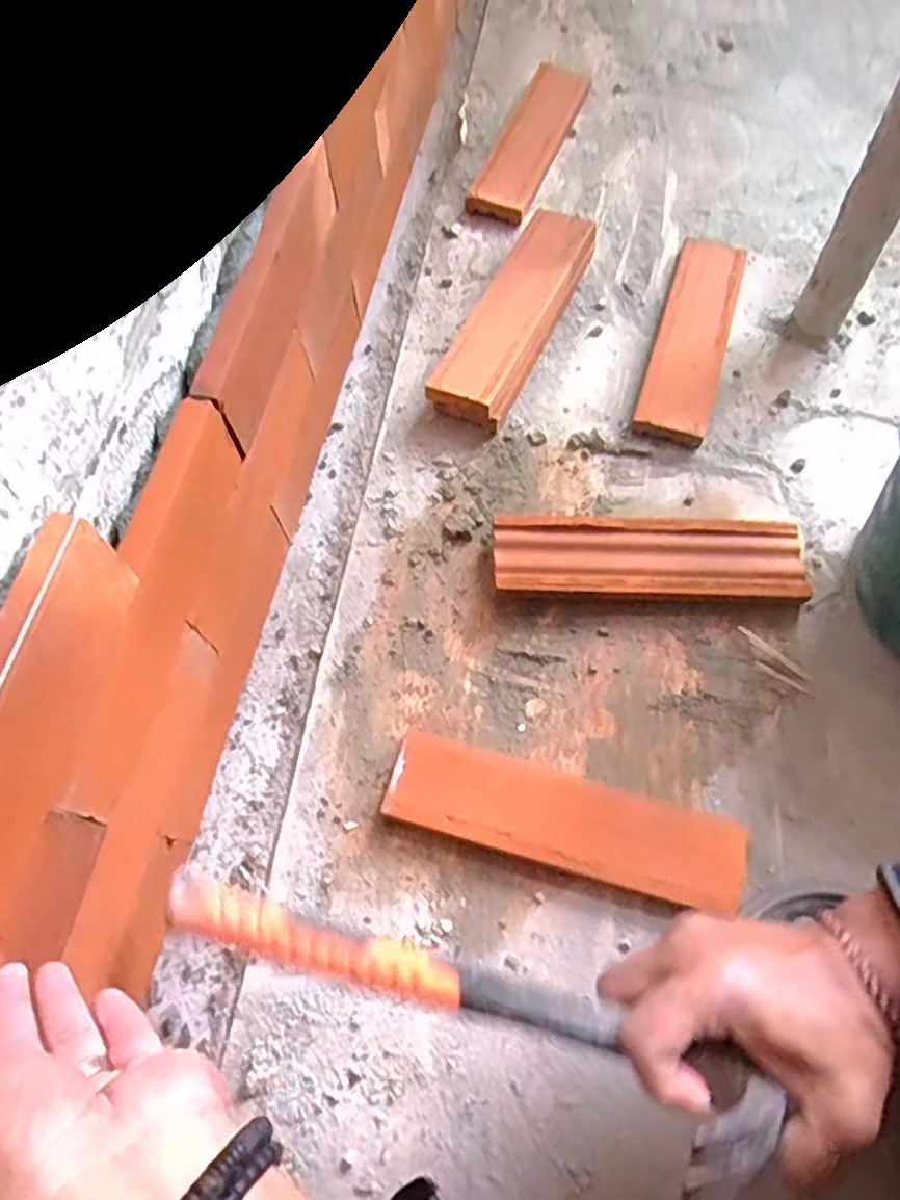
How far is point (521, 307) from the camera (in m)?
0.598
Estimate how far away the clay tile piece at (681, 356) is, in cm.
62.0
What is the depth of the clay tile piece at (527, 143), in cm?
73.5
